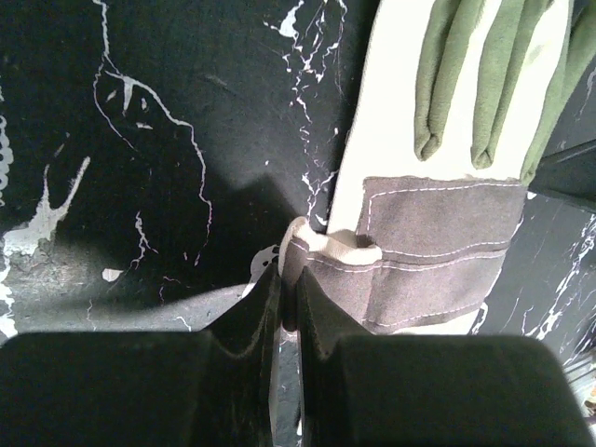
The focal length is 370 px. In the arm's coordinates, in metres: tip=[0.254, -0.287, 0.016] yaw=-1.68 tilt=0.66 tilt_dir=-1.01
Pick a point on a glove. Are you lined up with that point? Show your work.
Glove: at (464, 93)
Spot straight below the gripper: (282, 266)
Gap right in the picture ≈ 0.076 m
Gap up in the picture ≈ 0.066 m
Picture right, in the arm's axes = (cos(yaw), sin(yaw)) = (cos(-1.68), sin(-1.68)) = (-0.109, -0.994)
Picture up, in the arm's axes = (-sin(yaw), cos(yaw)) = (0.994, -0.109)
Move = gap right * picture right + gap up * picture up = 0.076 * (-0.109, -0.994) + 0.066 * (0.994, -0.109) = (0.057, -0.083) m
New position = tip + move = (0.254, -0.287) + (0.057, -0.083) = (0.311, -0.370) m
Distance to move = sqrt(0.057^2 + (-0.083)^2) = 0.101 m
Lined up (within 0.02 m)? 0.101 >= 0.02, so no
